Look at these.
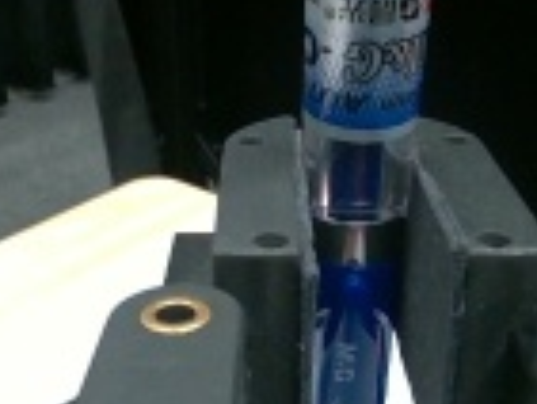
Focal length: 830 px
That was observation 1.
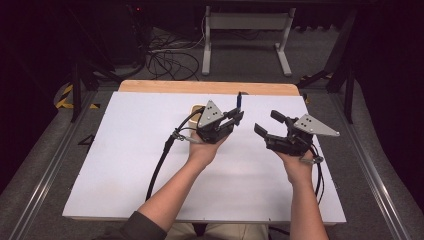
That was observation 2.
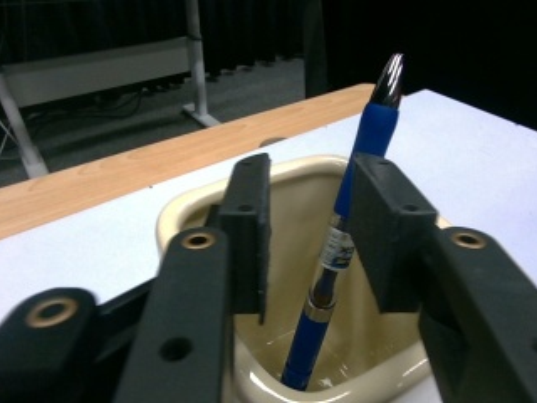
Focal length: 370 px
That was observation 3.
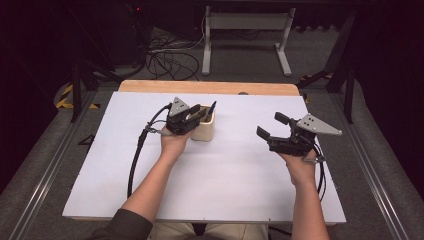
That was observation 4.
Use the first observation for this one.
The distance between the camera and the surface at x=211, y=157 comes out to 155 cm.
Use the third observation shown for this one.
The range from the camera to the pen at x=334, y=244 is 11 cm.
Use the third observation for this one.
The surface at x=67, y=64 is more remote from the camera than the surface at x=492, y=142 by 102 cm.
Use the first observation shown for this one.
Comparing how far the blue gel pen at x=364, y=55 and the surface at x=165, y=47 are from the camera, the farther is the surface at x=165, y=47.
